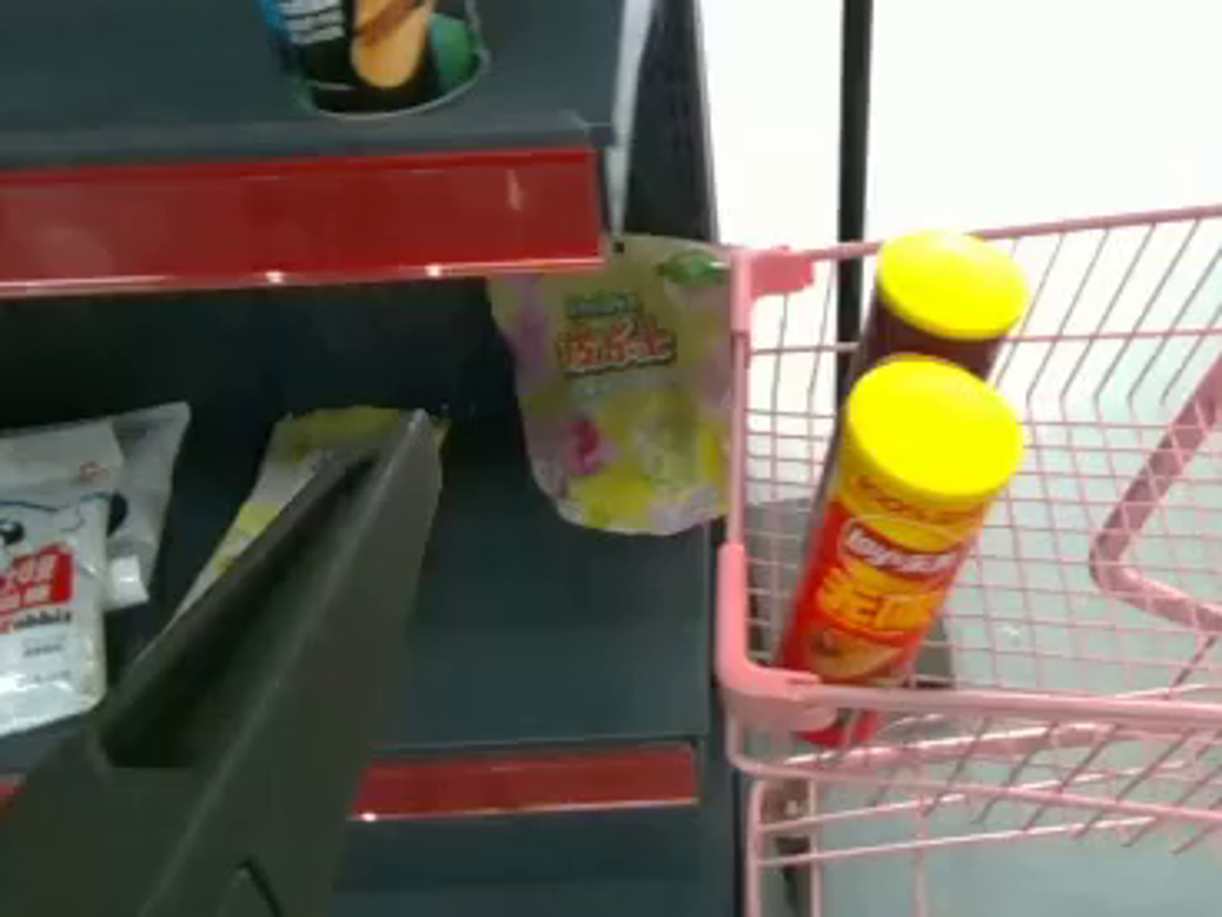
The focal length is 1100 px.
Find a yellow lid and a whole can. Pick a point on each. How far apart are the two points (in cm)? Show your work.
Yellow lid: at (951, 284), depth ≈ 47.1 cm
Whole can: at (928, 450), depth ≈ 39.7 cm
Difference in the image plane ≈ 7.8 cm
Depth difference = 47.1 - 39.7 = 7.4 cm
Straight-line distance = √(difference in the image plane² + depth difference²) = √(7.8² + 7.4²) = 10.8 cm
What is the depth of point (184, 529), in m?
0.767
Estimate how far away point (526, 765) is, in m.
0.655
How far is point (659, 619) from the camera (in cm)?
70.7
